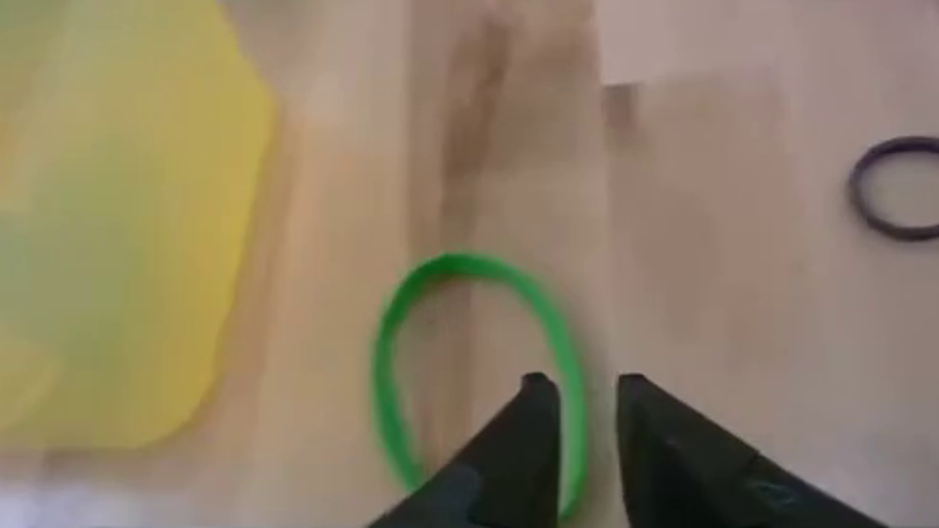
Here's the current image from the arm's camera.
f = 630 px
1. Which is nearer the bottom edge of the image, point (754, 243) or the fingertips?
The fingertips.
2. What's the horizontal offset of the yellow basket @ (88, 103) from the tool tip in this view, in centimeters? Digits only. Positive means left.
+9.3
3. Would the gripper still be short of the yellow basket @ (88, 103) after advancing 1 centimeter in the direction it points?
Yes.
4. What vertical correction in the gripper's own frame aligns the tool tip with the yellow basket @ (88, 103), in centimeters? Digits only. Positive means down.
-4.8
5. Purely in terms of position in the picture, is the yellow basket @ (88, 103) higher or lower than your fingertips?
Higher.
